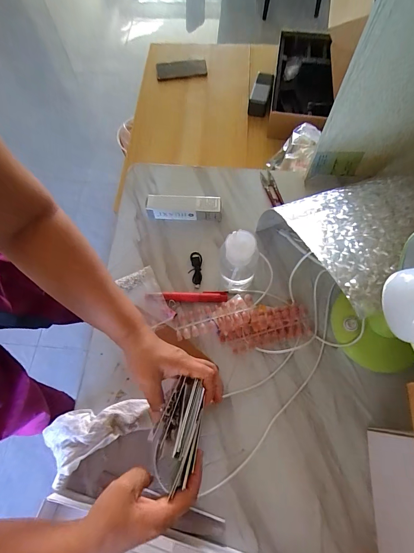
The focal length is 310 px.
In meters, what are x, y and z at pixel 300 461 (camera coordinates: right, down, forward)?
(0.131, 0.258, 0.428)

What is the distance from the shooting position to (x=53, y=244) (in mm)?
360

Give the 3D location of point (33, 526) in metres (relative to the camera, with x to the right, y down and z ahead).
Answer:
(-0.175, 0.251, 0.307)

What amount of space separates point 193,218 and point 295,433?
0.396m

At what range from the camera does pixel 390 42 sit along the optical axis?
15.11 inches

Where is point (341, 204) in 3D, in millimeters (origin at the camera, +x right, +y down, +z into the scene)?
(192, -103, 435)

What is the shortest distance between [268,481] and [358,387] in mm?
191

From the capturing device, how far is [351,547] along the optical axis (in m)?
0.391

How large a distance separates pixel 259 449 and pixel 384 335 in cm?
25.1

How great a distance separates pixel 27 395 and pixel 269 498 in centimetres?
60.9

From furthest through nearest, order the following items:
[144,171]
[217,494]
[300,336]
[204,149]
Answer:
1. [204,149]
2. [144,171]
3. [300,336]
4. [217,494]

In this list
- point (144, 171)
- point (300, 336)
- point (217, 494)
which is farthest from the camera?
point (144, 171)

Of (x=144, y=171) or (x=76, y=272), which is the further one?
(x=144, y=171)

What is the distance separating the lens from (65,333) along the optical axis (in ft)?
4.249

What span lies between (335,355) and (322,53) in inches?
42.82

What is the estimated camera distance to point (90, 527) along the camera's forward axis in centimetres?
30.0

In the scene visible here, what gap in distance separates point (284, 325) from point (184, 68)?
1260mm

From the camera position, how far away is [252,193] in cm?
61.9

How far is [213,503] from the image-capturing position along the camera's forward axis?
0.409 meters

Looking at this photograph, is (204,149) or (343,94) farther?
(204,149)

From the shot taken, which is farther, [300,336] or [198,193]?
[198,193]

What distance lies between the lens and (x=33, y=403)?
2.427 feet

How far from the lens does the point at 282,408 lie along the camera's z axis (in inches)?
17.85
